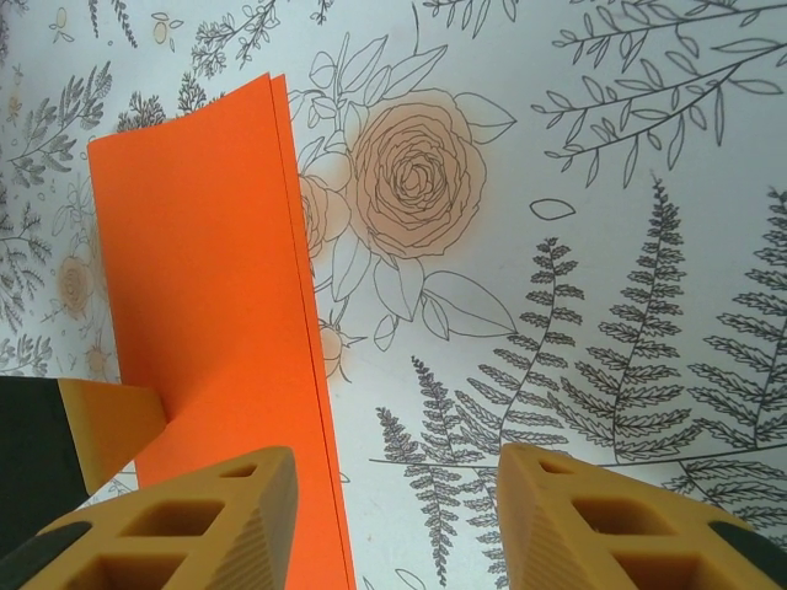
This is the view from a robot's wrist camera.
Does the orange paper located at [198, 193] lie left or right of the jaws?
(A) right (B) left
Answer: (B) left
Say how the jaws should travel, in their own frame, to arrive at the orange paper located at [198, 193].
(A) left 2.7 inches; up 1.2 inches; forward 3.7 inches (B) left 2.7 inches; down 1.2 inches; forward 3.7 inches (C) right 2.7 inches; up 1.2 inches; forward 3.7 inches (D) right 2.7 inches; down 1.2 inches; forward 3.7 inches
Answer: (A) left 2.7 inches; up 1.2 inches; forward 3.7 inches
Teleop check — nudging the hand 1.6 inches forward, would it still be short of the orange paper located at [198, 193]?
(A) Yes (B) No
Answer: (A) Yes
